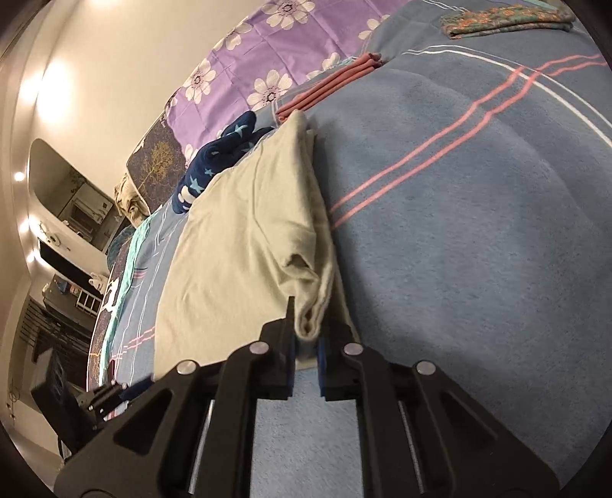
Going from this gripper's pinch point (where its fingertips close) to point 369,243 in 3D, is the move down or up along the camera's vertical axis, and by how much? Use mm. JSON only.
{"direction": "up", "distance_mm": 36}

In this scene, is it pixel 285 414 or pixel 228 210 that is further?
pixel 228 210

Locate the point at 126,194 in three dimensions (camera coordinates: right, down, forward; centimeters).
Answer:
(-124.1, -33.2, 123.0)

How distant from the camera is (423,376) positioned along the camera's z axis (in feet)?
0.205

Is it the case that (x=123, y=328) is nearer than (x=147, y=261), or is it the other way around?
(x=123, y=328)

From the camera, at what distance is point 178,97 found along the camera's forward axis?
39.26 inches

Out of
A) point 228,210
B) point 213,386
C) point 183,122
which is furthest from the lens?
point 183,122

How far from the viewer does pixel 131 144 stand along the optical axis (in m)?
1.209

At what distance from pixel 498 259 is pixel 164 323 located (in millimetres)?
274

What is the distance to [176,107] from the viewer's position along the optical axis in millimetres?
1022

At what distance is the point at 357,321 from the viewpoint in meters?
0.112

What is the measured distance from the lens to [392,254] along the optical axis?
0.382ft

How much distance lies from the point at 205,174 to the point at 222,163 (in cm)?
5.8

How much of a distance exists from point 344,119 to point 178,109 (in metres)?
1.277

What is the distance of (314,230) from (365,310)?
5.6 cm

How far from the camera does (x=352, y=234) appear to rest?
140 mm

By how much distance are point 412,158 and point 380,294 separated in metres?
0.088

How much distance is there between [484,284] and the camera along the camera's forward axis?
0.078 metres

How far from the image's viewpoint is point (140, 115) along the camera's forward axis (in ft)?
3.536

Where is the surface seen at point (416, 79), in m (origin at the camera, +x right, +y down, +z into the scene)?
(0.101, -0.150, 0.160)

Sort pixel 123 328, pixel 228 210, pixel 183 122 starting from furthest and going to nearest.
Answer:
pixel 183 122, pixel 123 328, pixel 228 210

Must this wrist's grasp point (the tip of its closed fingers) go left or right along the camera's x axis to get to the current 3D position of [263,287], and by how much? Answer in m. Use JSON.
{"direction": "left", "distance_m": 0.029}

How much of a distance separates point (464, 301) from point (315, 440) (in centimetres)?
9.6

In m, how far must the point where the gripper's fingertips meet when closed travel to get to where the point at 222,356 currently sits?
0.073

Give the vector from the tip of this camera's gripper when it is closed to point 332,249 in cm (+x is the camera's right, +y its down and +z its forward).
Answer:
(1.3, -3.3, 0.1)

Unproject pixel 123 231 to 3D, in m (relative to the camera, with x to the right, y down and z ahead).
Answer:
(-1.219, -0.075, 1.200)

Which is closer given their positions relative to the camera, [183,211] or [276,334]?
[276,334]
